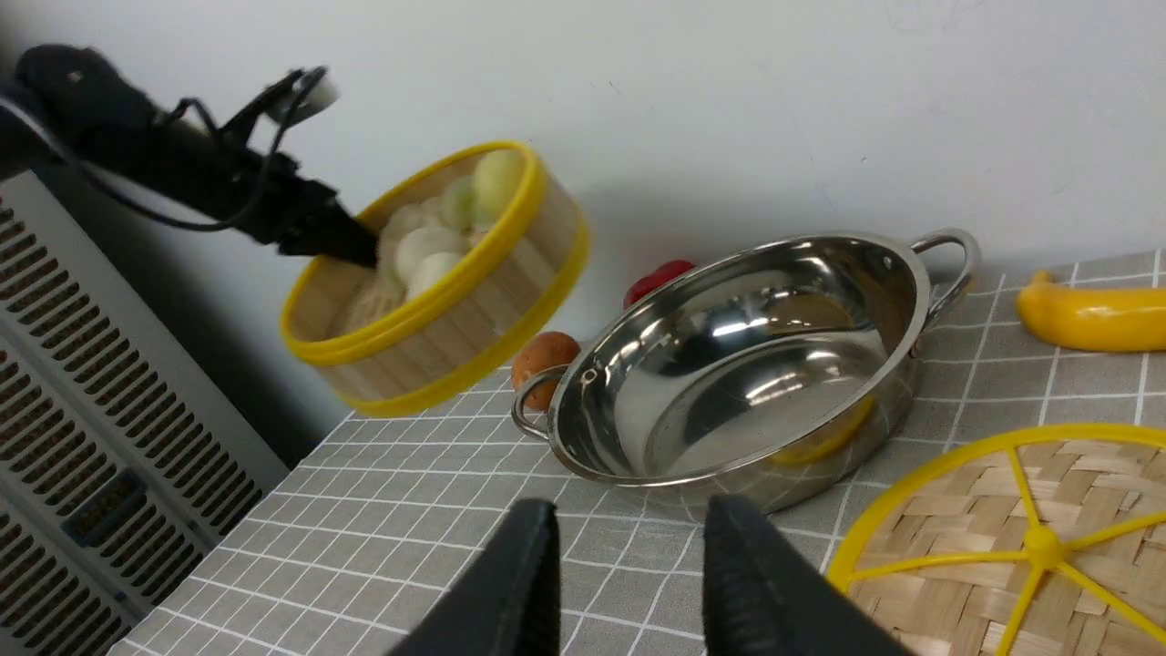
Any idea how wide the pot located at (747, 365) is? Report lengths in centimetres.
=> 26.5 cm.
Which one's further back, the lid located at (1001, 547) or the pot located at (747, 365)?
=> The pot.
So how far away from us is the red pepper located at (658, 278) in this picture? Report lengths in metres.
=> 0.728 m.
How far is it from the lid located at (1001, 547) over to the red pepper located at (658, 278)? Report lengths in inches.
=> 15.9 in.
